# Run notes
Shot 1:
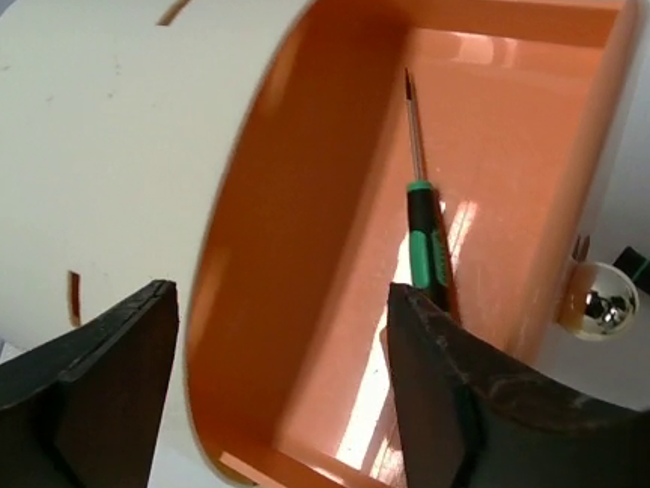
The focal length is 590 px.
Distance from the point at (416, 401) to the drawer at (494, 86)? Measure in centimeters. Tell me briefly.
roughly 15.2 centimeters
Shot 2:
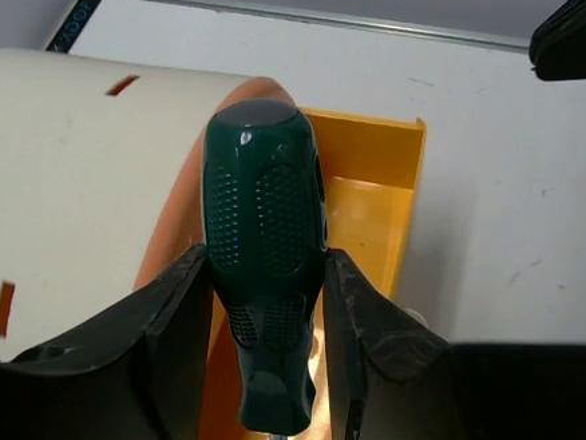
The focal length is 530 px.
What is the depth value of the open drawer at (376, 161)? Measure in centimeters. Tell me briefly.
About 34.0 centimeters.
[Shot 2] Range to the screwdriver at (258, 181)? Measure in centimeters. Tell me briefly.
Roughly 11.3 centimeters.
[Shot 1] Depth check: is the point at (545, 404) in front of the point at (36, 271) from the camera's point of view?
yes
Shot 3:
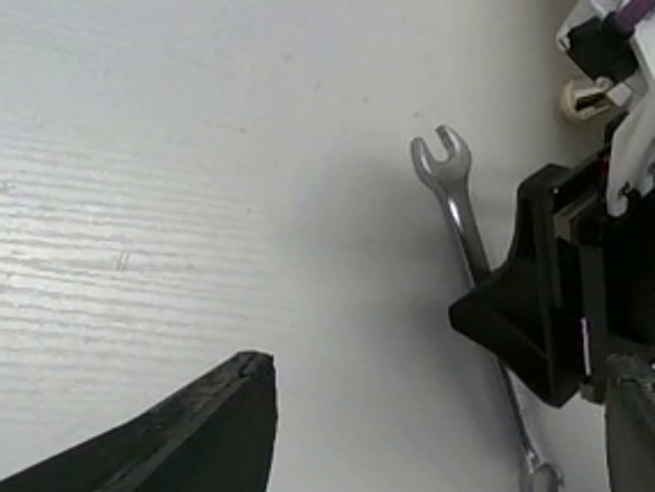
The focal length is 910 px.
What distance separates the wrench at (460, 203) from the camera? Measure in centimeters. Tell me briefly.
Somewhere near 43.5 centimeters.
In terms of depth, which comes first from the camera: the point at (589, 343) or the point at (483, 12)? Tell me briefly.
The point at (589, 343) is the nearer one.
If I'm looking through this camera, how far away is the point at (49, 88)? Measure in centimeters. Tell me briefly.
Maybe 36.0 centimeters.
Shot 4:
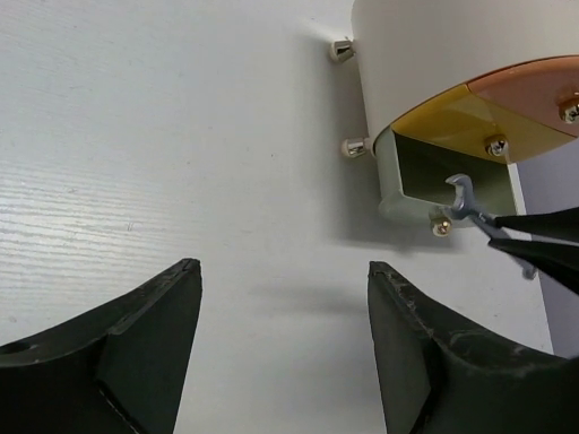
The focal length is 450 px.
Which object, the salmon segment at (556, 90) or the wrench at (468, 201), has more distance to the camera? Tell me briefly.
The salmon segment is the farther one.
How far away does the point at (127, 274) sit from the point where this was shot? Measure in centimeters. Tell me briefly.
Somewhere near 33.4 centimeters.
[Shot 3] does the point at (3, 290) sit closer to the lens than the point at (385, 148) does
yes
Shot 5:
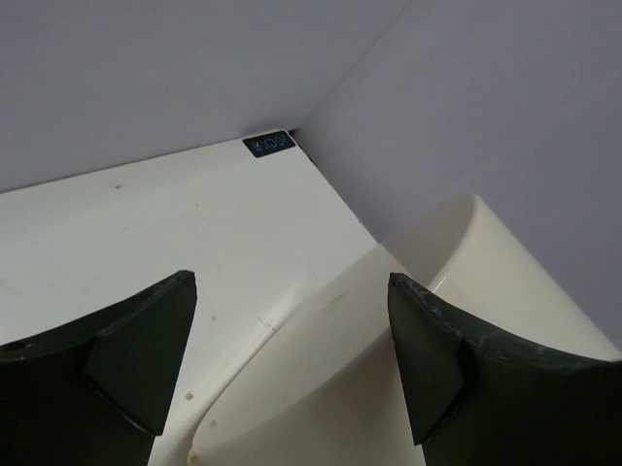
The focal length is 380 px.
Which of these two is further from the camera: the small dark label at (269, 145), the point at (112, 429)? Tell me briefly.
The small dark label at (269, 145) is further.
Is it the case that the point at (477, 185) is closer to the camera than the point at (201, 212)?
no
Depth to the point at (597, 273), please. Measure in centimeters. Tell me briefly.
I'd estimate 53.2 centimeters.
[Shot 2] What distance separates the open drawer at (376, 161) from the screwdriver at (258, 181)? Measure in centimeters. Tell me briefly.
~23.7 centimeters
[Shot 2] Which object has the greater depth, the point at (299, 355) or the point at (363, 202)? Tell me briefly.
The point at (363, 202).
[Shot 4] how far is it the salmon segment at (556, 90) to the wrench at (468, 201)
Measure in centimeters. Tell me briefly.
Looks like 15.1 centimeters.
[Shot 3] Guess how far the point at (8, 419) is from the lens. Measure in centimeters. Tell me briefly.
It's 32.5 centimeters away.
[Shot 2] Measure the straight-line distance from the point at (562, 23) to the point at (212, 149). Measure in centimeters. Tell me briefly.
Around 10.6 centimeters.
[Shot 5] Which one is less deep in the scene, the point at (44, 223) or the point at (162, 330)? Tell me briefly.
That's the point at (162, 330).
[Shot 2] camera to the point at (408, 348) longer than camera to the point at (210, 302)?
no
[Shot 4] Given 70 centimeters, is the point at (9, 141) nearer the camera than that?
yes
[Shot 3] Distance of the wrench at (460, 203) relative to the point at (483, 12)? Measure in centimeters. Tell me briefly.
The distance is about 11.2 centimeters.
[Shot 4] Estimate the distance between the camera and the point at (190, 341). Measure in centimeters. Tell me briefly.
The camera is 13.3 centimeters from the point at (190, 341).
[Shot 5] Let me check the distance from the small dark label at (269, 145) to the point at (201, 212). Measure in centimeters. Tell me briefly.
approx 19.6 centimeters
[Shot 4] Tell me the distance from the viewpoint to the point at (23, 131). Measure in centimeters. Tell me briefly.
Somewhere near 31.7 centimeters.
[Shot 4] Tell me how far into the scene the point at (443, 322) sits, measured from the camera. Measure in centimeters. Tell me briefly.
The depth is 9.0 centimeters.
